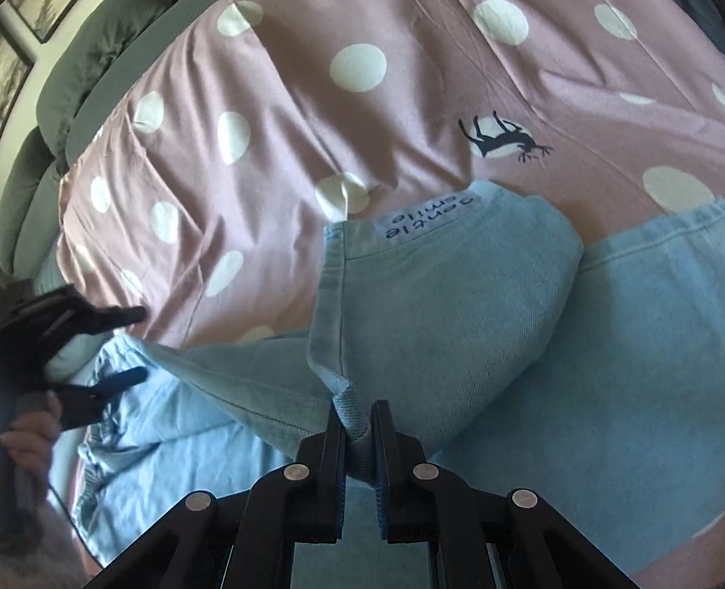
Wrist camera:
> From this vantage point, how far off is point (87, 346)?
Options: 289 millimeters | 135 millimeters | 63 millimeters | 620 millimeters
620 millimeters
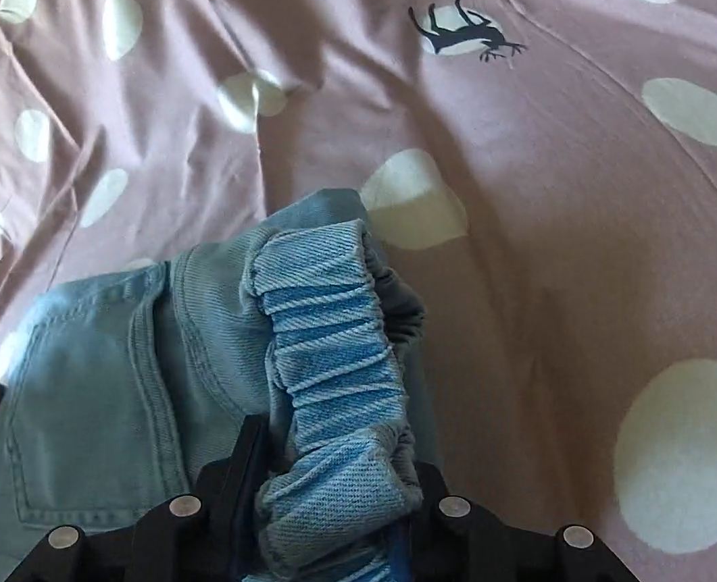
> From this vantage point, how far off is point (265, 315)?
Options: 61 millimeters | 115 millimeters
115 millimeters
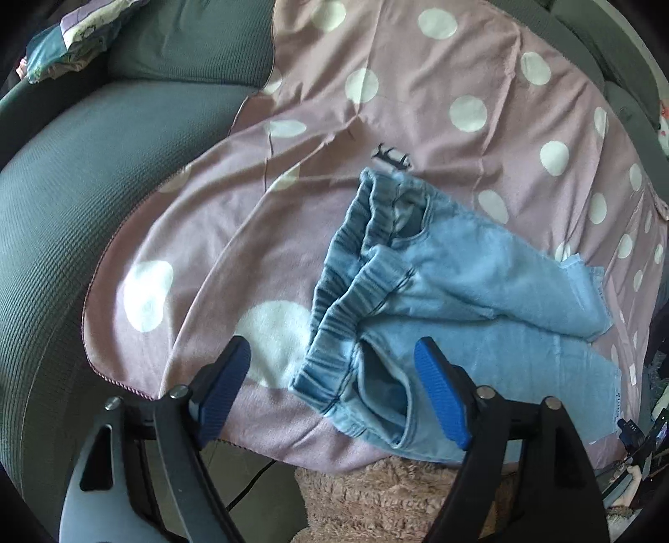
> From this vantage point, how far off is point (364, 301)?
Options: 853 millimeters | 409 millimeters | 196 millimeters
196 millimeters
